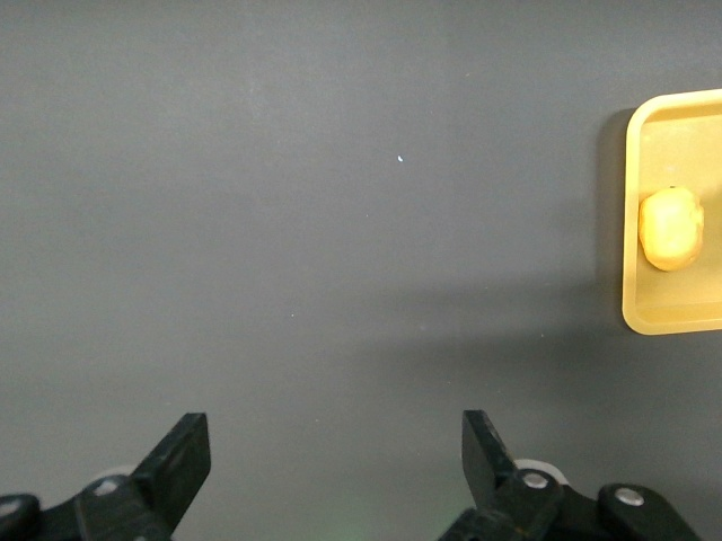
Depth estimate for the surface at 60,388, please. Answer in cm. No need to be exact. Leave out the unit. 56
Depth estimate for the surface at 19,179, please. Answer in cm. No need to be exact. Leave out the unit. 50
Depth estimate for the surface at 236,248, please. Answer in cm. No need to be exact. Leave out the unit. 51
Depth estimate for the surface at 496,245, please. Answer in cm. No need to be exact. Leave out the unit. 51
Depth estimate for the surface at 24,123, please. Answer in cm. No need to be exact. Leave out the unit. 49
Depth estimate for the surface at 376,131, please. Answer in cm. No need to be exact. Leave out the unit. 48
